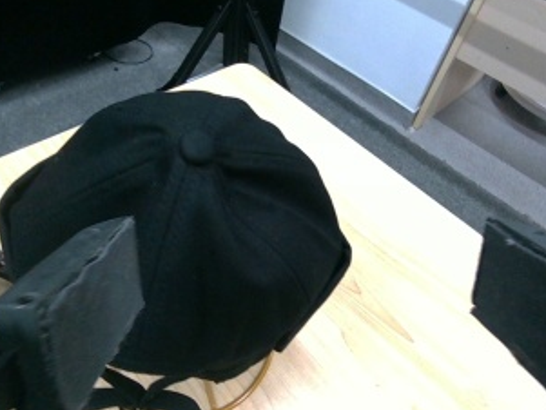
distance camera pixel x=169, y=113 19 centimetres.
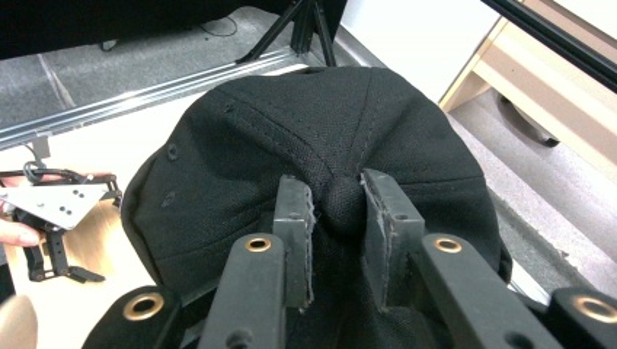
distance camera pixel x=438, y=217 12 centimetres.
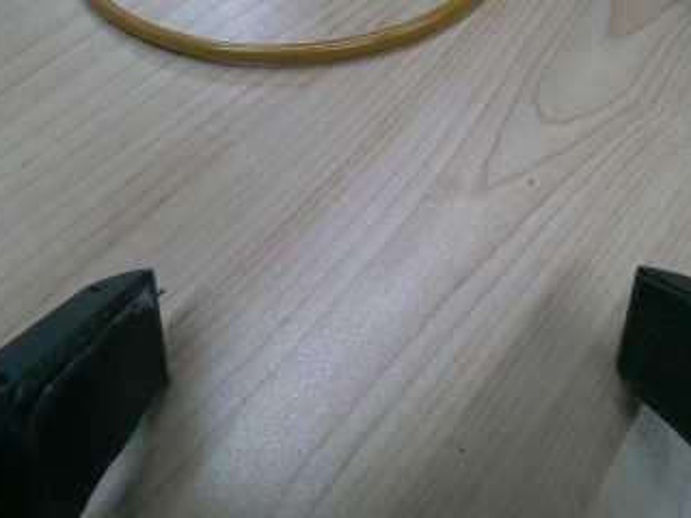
distance camera pixel x=147, y=376 8 centimetres.
